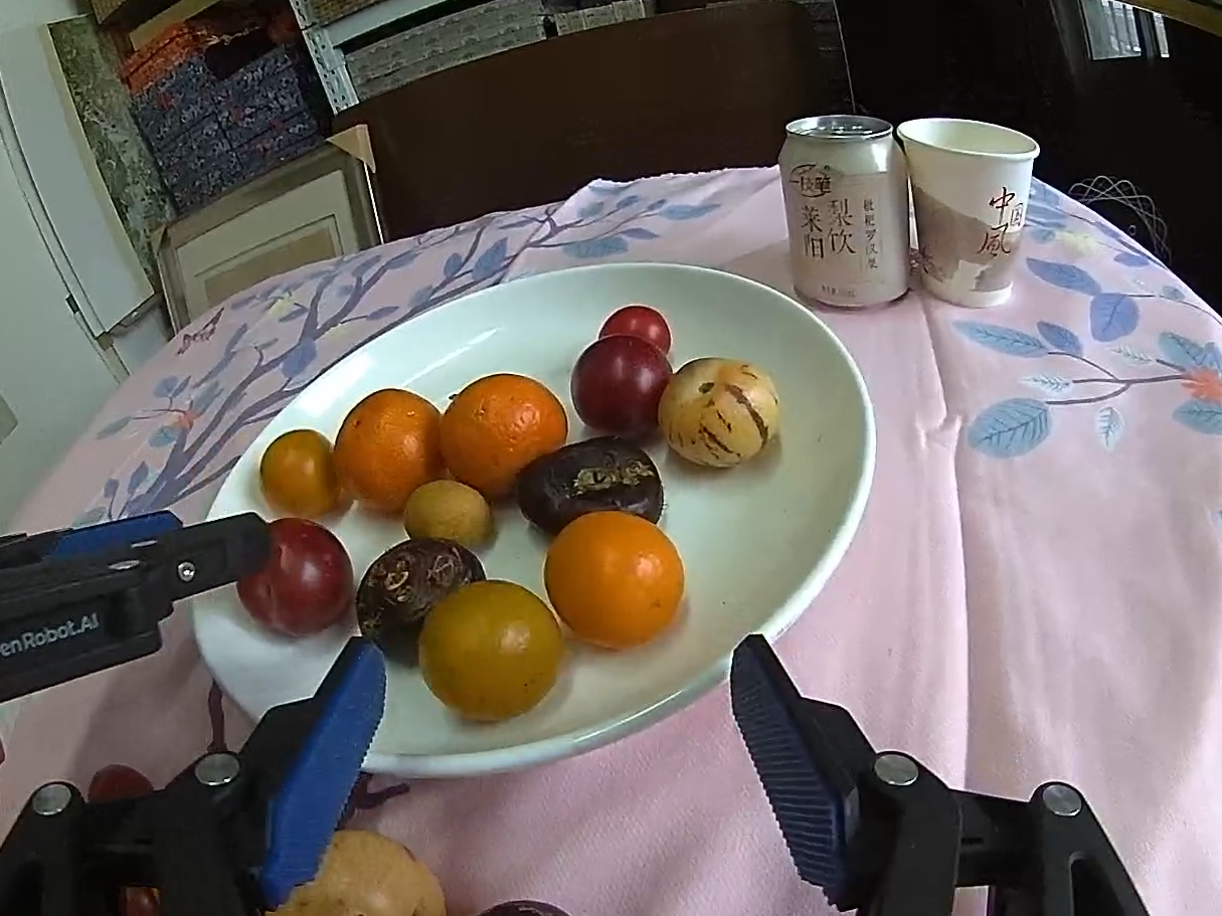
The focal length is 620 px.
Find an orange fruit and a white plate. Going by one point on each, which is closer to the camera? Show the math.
Orange fruit: at (615, 575), depth: about 15.3 cm
White plate: at (759, 534), depth: about 18.4 cm
Comparison: 15.3 < 18.4
Answer: orange fruit
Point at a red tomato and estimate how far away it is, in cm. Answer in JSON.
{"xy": [302, 589], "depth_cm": 18.3}
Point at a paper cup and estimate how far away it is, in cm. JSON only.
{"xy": [967, 167], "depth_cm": 19.9}
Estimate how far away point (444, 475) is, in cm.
22.6
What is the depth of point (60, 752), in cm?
19.6
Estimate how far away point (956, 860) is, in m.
0.053
